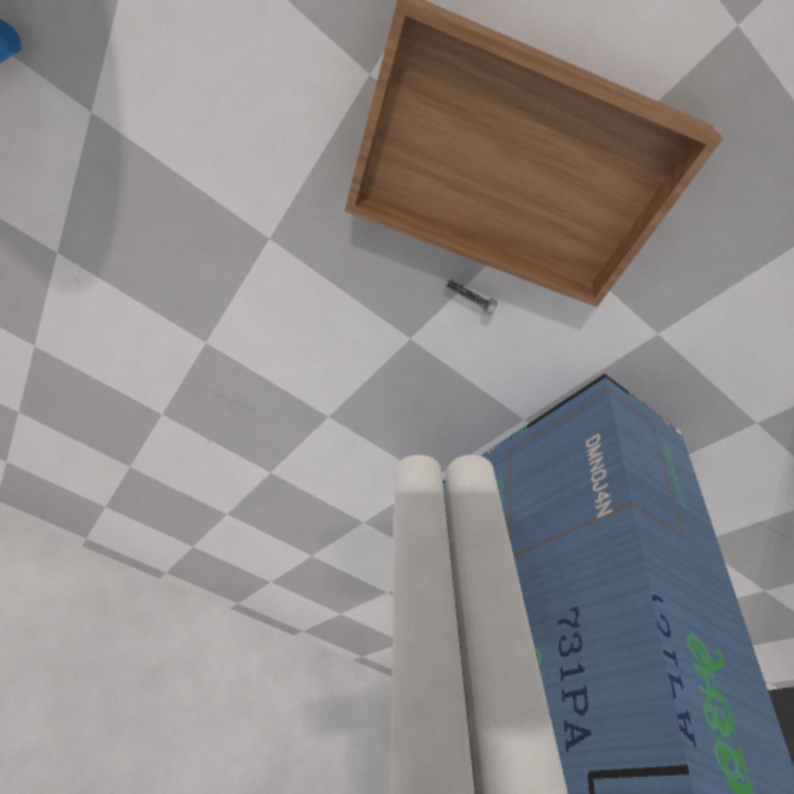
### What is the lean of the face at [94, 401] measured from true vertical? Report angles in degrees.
90

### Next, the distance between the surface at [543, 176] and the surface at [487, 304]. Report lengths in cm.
4.2

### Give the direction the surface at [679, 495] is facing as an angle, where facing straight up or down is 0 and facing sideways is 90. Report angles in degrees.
90

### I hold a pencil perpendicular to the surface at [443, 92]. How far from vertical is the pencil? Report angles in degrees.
0

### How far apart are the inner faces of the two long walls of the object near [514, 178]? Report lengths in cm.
4.5

